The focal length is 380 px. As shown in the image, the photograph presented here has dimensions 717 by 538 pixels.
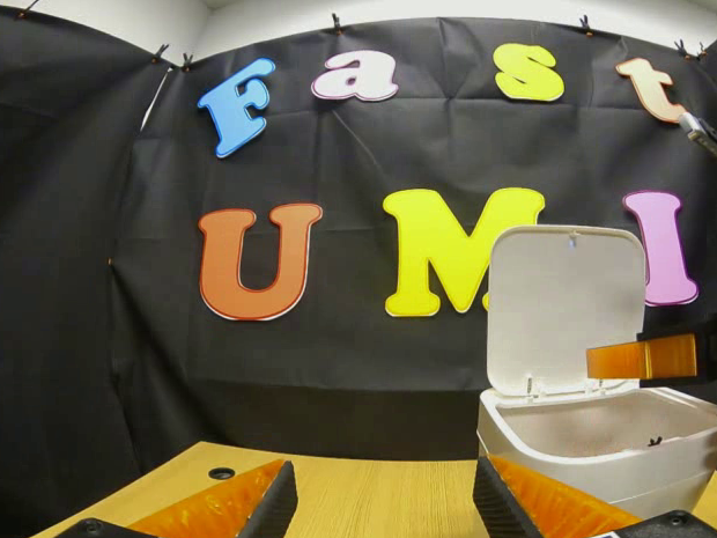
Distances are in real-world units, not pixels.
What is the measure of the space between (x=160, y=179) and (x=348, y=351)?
2.145 ft

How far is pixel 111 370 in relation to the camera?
0.715 meters

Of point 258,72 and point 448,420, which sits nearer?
point 448,420

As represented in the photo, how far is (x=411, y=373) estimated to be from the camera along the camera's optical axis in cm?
66.8

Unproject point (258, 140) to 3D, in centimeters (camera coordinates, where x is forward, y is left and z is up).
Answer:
(80.2, 23.6, 34.6)

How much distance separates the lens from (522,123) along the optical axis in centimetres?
71.7

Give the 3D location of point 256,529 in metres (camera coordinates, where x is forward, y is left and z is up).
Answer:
(0.081, 0.033, -0.086)

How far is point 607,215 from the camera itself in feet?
2.089

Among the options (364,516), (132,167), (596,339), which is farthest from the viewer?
(132,167)

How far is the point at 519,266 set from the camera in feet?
1.043

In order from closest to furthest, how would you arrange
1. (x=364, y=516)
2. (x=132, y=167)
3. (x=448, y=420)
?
(x=364, y=516) → (x=448, y=420) → (x=132, y=167)

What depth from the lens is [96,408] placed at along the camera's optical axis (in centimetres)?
64.6

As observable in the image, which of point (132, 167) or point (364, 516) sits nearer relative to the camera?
point (364, 516)

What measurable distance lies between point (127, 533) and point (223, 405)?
2.433ft

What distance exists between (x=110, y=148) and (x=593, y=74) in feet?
4.081

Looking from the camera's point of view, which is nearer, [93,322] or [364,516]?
[364,516]

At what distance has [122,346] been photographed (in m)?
0.733

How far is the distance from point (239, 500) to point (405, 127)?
31.60 inches

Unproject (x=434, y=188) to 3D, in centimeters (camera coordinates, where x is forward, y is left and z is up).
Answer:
(72.8, -15.1, 19.0)

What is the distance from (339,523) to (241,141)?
886 mm

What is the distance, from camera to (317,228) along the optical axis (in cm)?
75.0

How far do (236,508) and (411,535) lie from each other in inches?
16.37

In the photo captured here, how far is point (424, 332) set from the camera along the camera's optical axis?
0.683 meters
